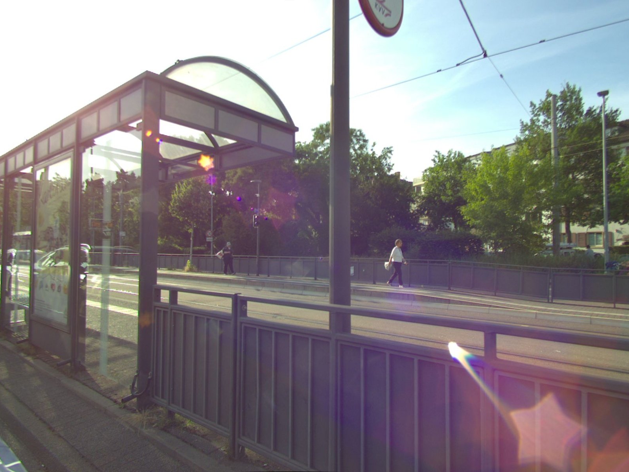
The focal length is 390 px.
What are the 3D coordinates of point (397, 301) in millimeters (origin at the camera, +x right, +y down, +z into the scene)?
(2351, 1830, 11402)

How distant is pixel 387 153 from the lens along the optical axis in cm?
4272

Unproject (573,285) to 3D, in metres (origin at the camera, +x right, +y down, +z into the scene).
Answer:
(7.16, 1.34, 11.34)

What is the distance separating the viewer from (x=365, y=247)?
3154 centimetres

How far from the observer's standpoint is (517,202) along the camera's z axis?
2257 cm

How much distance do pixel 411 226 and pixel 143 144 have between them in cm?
2891

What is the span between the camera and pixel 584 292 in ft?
36.6

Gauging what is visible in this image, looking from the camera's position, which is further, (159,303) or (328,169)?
(159,303)

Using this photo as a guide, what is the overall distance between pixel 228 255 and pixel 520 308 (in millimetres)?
13552

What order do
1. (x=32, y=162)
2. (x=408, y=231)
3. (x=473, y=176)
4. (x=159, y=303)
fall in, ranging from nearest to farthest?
(x=32, y=162) → (x=159, y=303) → (x=473, y=176) → (x=408, y=231)

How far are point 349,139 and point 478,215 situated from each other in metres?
25.1

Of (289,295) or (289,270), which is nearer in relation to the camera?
(289,295)

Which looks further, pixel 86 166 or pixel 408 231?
pixel 408 231

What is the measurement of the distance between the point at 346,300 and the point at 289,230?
27000mm

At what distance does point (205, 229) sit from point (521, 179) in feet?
89.1

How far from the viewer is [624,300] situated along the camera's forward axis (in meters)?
10.6

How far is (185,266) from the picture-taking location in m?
21.9

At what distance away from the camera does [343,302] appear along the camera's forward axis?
11.9 metres

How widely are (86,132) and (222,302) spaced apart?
8184mm

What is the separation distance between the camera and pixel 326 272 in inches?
651

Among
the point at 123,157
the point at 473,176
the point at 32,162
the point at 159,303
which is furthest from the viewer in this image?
the point at 473,176

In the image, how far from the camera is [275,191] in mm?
28486

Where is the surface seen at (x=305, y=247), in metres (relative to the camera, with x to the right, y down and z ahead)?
(-0.80, 0.96, 32.74)
